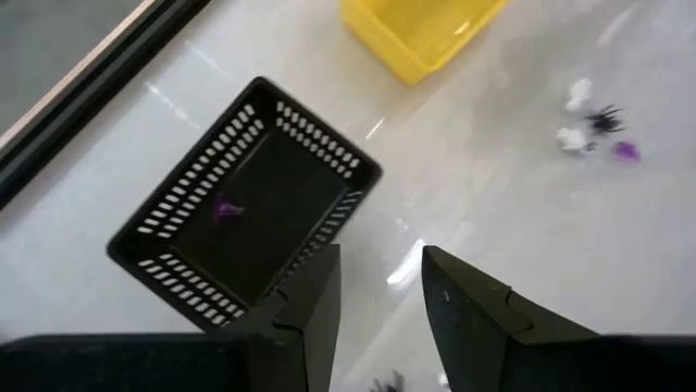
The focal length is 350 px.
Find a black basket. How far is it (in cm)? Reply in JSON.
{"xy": [255, 201], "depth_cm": 28.3}
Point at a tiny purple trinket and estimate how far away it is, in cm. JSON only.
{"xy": [624, 148], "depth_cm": 32.4}
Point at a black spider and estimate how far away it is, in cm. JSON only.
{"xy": [605, 121], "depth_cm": 32.6}
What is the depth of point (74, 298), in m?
0.265
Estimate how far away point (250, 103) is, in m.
0.252
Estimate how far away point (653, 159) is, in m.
0.325
